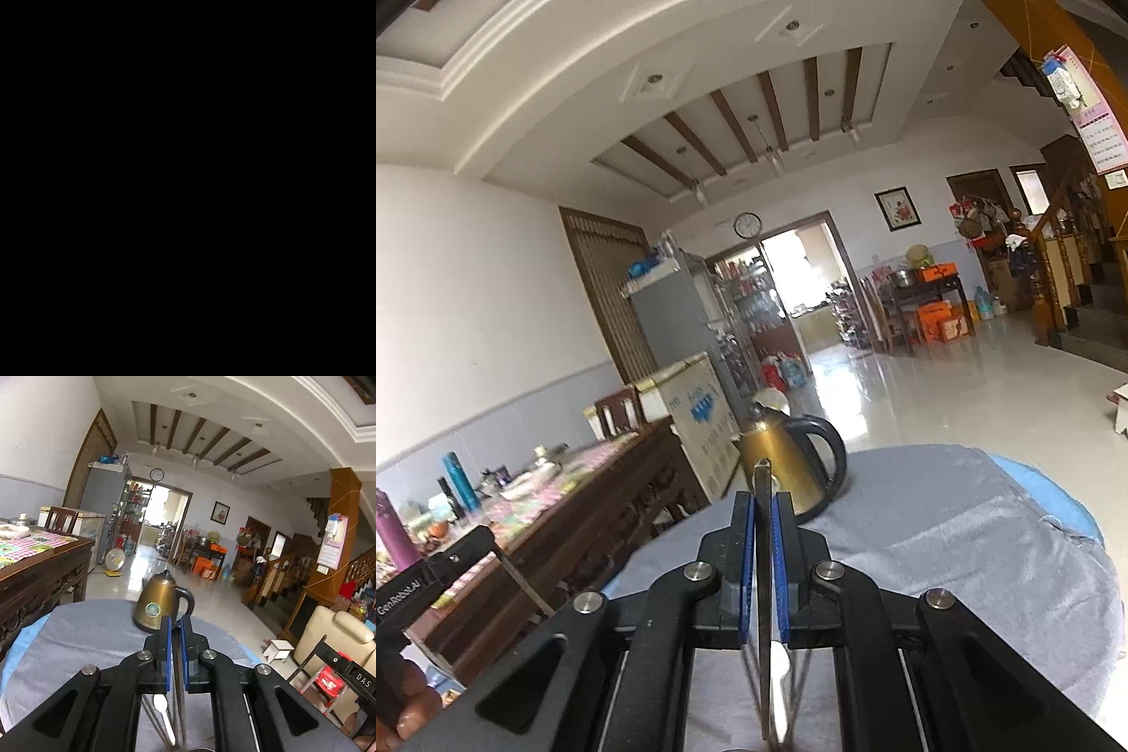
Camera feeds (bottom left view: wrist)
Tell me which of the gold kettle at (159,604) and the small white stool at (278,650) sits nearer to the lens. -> gold kettle
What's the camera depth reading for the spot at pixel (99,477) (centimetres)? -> 249
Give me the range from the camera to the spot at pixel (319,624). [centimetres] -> 145
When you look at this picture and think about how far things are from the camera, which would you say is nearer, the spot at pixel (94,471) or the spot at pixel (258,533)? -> spot at pixel (94,471)
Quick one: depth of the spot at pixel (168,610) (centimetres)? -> 63
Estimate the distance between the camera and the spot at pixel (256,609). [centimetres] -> 306
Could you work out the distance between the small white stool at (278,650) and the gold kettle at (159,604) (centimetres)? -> 163
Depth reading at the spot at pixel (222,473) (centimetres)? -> 417
